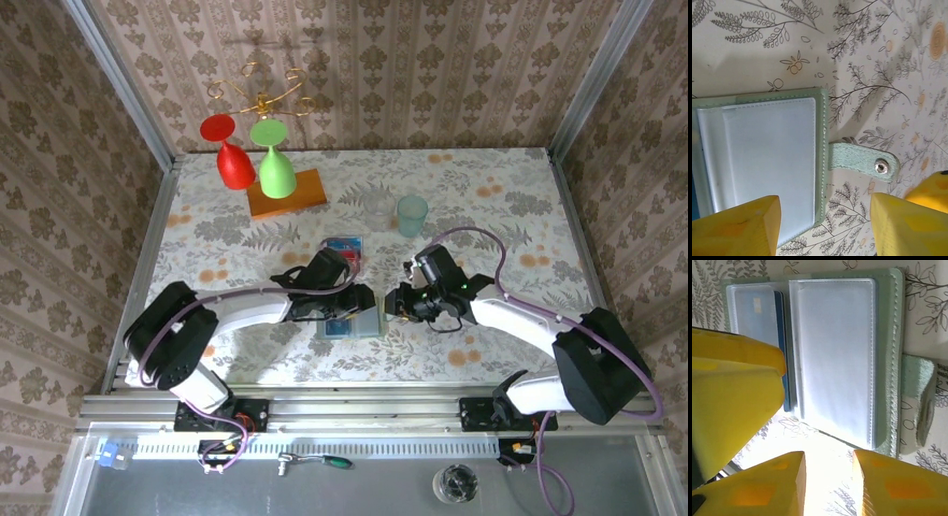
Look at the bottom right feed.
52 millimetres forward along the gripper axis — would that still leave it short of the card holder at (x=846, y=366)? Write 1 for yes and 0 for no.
1

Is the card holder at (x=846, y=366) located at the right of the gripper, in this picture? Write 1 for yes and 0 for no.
1

